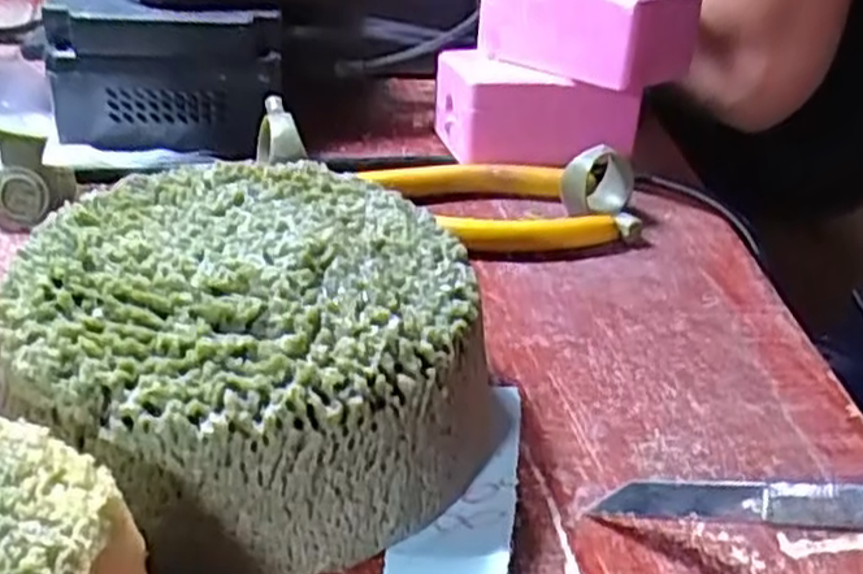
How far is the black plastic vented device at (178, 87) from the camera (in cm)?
30.9
